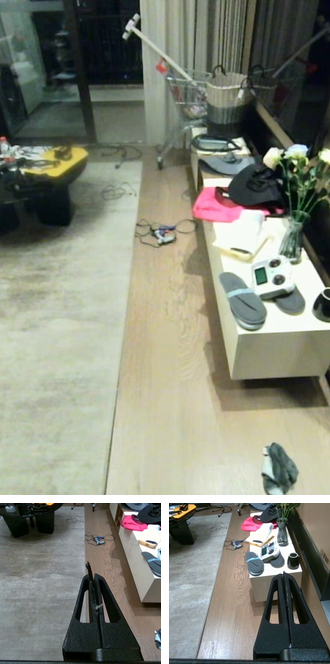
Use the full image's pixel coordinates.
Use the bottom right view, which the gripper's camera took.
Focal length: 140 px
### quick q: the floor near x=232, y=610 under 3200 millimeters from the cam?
Yes

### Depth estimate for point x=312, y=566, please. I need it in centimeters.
100.2

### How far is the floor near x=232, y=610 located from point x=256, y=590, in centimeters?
36.0

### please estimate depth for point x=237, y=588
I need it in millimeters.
1529

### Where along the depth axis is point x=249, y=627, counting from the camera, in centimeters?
121.1

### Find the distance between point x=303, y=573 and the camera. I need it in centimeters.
116.8

